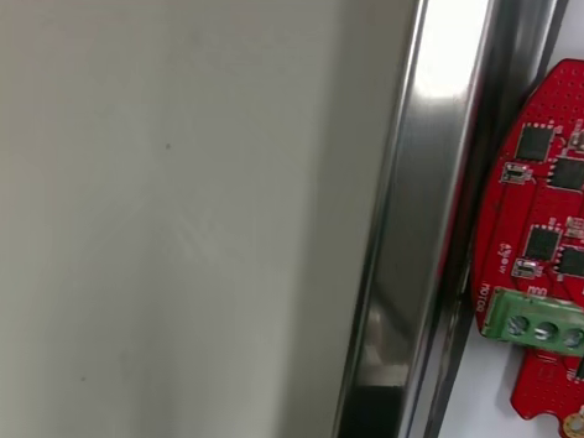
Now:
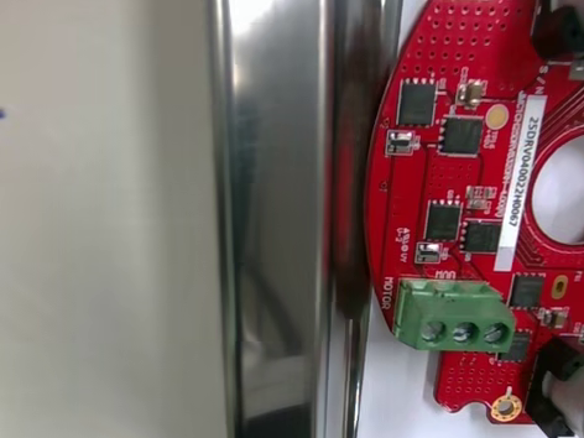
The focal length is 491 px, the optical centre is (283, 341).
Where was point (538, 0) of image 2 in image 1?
out of view
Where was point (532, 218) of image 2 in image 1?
out of view
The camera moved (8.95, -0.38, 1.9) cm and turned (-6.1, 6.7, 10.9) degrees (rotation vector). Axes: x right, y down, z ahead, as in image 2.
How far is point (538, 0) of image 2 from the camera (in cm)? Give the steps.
Match in image 1: out of view, so can't triangulate
Estimated depth ≈ 9.0 cm
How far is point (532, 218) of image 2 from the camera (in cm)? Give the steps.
Match in image 1: out of view, so can't triangulate
Estimated depth ≈ 10.3 cm
